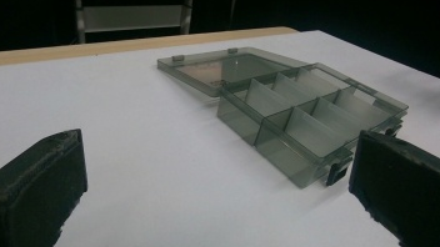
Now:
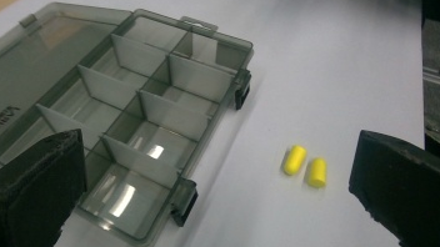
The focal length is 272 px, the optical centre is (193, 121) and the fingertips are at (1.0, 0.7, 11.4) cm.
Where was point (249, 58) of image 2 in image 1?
[402, 114]
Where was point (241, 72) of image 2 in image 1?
[394, 119]
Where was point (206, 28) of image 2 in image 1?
[368, 89]
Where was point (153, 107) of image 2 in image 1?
[322, 109]
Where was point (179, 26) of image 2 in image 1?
[346, 81]
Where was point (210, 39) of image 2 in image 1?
[370, 96]
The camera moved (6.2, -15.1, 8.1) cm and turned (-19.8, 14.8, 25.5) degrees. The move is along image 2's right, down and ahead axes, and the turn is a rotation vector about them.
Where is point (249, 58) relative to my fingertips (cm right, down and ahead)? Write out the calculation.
Match in image 1: (402, 114)
Lens distortion: small
With the camera's turn undone = (402, 114) rotated by (19.8, -14.8, -25.5) degrees = (284, -49)
Parallax in y = -49 - 58 = -107 px
Pixels from centre = -49 - 121 = -170 px
Depth = (focal length * move down - pixels from centre * move ahead) / parallax = (272 * (-15.1) - (-170) * 8.1) / (-107) = (-4107.2 - (-1377)) / (-107) = -2730.2 / (-107) = 25.5 cm
Right of the camera = (x - centre x) * depth / focal length = (249 - 193) * 25.5 / 272 = 5.2 cm
Down from the camera = (y - centre y) * depth / focal length = (58 - 121) * 25.5 / 272 = -5.9 cm
From the fingertips = (right, down, depth) - fingertips = (5.2, -5.9, 25.5) - (1.0, 0.7, 11.4) = (4.2, -6.6, 14.1) cm
Would the fingertips close on that exact spot? no
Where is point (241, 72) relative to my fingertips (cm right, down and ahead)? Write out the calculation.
Match in image 1: (394, 119)
Lens distortion: small
With the camera's turn undone = (394, 119) rotated by (19.8, -14.8, -25.5) degrees = (279, -41)
Parallax in y = -41 - 72 = -113 px
Pixels from centre = -41 - 121 = -162 px
Depth = (focal length * move down - pixels from centre * move ahead) / parallax = (272 * (-15.1) - (-162) * 8.1) / (-113) = (-4107.2 - (-1312.2)) / (-113) = -2795 / (-113) = 24.7 cm
Right of the camera = (x - centre x) * depth / focal length = (241 - 193) * 24.7 / 272 = 4.4 cm
Down from the camera = (y - centre y) * depth / focal length = (72 - 121) * 24.7 / 272 = -4.4 cm
From the fingertips = (right, down, depth) - fingertips = (4.4, -4.4, 24.7) - (1.0, 0.7, 11.4) = (3.4, -5.1, 13.3) cm
Would the fingertips close on that exact spot? no
